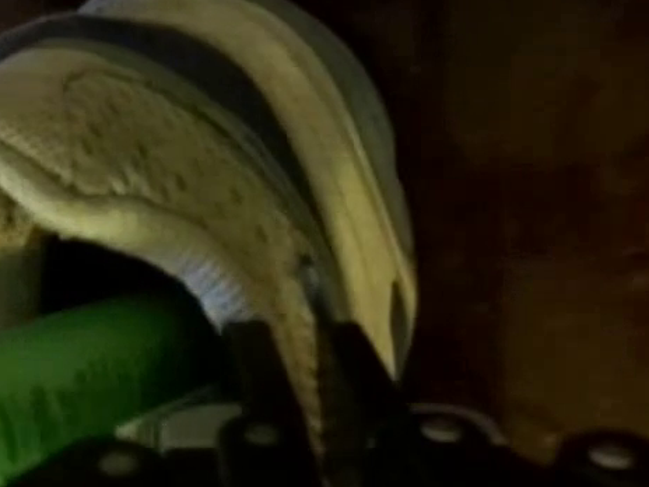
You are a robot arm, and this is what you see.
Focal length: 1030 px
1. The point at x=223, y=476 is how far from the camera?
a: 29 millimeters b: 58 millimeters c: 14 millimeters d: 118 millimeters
d
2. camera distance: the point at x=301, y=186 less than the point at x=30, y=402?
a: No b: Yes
a
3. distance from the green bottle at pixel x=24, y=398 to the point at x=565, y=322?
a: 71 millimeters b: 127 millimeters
b
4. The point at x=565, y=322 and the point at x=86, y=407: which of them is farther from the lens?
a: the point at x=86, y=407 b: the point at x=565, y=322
b
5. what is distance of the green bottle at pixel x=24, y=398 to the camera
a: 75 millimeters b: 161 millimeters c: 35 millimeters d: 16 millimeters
b
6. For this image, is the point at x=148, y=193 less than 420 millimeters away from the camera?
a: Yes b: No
a
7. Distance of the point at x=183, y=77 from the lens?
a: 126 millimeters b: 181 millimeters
b
